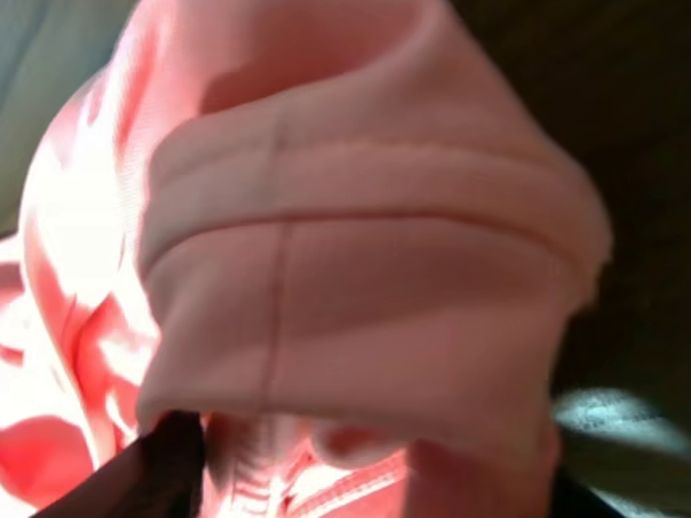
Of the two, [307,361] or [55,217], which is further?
[55,217]

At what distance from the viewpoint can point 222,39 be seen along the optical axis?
0.267 ft

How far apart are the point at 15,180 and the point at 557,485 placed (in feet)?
0.546

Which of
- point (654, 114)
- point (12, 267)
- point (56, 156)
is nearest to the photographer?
point (654, 114)

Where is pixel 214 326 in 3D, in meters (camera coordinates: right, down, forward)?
(-0.019, 0.010, 0.075)

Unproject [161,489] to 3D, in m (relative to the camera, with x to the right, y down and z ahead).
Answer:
(-0.025, 0.032, 0.070)

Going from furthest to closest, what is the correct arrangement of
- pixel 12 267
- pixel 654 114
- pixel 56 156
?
pixel 12 267 > pixel 56 156 > pixel 654 114

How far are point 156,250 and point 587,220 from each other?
2.53 inches

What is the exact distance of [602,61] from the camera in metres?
0.063

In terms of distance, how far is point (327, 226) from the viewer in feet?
0.232

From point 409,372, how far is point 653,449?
43 mm

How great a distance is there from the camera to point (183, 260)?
0.080m

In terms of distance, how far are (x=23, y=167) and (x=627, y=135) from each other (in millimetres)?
157

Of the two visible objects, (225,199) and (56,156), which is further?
(56,156)

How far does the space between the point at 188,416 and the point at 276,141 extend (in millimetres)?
46

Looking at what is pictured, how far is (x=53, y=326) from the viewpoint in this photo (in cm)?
14.7

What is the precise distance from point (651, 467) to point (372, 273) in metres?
0.054

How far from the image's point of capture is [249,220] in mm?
75

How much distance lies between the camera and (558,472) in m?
0.070

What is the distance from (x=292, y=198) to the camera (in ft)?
0.238

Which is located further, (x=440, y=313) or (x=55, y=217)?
(x=55, y=217)

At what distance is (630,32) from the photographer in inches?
2.39

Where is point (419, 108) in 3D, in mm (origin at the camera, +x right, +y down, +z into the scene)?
(10, -20, 70)
